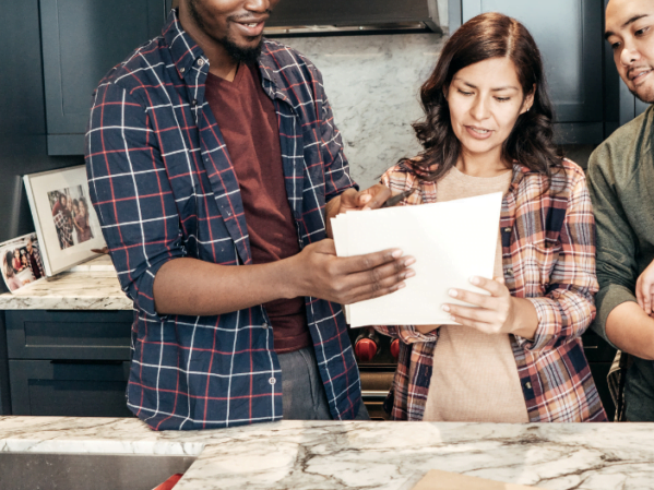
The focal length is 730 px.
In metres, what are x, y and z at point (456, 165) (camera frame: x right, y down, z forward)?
(0.27, -0.17, 1.52)

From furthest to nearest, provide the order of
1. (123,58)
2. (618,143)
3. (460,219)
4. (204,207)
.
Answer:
(123,58)
(618,143)
(204,207)
(460,219)

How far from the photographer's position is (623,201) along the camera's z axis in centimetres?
143

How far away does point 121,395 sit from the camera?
2453mm

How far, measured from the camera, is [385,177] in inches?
61.3

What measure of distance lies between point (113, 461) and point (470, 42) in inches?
38.5

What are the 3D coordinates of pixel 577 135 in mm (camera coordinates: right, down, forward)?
(825, -360, 2340)

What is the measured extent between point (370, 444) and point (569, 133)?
1.62 meters

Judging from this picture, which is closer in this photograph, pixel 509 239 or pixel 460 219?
pixel 460 219

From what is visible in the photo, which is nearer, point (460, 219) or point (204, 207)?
point (460, 219)

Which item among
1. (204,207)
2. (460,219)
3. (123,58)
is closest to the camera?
(460,219)

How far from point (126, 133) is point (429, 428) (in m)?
0.66

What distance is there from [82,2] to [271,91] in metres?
1.53

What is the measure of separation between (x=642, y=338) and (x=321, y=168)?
683 millimetres

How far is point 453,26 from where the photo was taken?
2404 millimetres

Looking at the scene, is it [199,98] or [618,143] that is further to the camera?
[618,143]

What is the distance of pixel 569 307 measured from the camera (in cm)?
132

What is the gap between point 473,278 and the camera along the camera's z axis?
1.11 m

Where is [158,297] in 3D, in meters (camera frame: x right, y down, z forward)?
(-0.26, 0.08, 1.20)

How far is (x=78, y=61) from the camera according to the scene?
2633 mm

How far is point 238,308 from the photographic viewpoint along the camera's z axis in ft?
3.80

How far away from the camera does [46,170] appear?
8.93 feet

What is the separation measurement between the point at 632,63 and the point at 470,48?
1.07ft
